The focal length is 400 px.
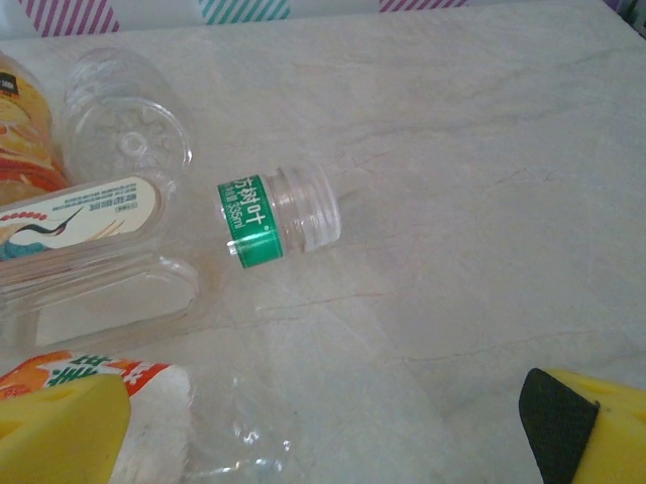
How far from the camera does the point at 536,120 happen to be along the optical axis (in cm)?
26.2

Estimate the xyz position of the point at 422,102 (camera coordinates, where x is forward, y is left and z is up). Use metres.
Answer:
(0.284, -0.075, 0.101)

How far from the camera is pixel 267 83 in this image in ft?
1.029

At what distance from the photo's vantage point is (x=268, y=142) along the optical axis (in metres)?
0.266

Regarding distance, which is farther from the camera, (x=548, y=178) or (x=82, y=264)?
(x=548, y=178)

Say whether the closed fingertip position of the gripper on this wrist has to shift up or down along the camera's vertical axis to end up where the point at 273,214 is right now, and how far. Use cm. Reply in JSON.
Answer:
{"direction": "up", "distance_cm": 4.7}

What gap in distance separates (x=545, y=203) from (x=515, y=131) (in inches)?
2.53

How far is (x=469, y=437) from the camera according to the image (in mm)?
148

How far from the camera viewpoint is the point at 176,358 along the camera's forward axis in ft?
0.575

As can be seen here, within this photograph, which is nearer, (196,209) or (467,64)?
(196,209)

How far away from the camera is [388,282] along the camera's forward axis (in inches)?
7.57

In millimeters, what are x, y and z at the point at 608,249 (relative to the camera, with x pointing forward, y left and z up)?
(195, -144, -3)

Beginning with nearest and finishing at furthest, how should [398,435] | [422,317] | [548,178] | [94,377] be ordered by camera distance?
1. [94,377]
2. [398,435]
3. [422,317]
4. [548,178]

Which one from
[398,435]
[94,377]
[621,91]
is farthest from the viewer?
[621,91]

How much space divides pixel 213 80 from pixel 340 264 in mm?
213

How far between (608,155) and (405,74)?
0.496ft

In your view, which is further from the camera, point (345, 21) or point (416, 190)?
point (345, 21)

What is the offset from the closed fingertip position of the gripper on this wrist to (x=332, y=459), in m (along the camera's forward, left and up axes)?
(0.054, -0.004, -0.045)

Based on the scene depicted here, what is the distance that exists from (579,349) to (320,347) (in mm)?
110

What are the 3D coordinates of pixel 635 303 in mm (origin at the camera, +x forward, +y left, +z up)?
(176, -143, -27)

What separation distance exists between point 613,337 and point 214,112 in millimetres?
276

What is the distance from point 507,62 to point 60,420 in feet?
1.165

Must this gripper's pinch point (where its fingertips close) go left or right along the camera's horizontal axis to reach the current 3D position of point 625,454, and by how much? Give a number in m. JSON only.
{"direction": "right", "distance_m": 0.048}

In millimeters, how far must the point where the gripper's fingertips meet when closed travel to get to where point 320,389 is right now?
74

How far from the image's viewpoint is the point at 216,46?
358mm

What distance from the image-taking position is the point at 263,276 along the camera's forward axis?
0.654ft

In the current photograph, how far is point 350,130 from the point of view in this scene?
0.268 meters
